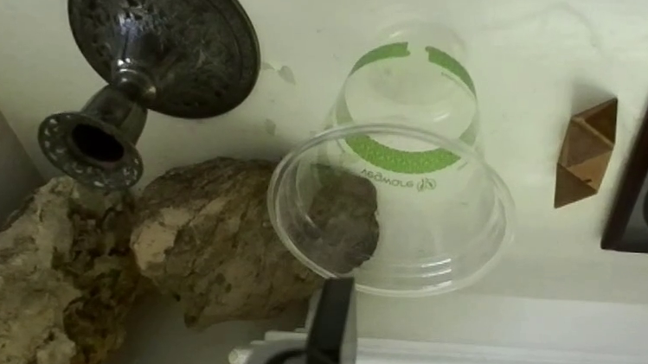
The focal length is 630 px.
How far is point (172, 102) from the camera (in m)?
0.339
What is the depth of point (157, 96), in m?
0.295
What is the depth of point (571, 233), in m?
0.392
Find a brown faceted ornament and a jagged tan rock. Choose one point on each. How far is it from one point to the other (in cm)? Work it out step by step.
Brown faceted ornament: at (587, 152), depth ≈ 32.4 cm
Jagged tan rock: at (16, 325), depth ≈ 31.1 cm
Gap across the image ≈ 29.6 cm
Depth gap = 32.4 - 31.1 = 1.3 cm
Straight-line distance = √(gap across the image² + depth gap²) = √(29.6² + 1.3²) = 29.6 cm
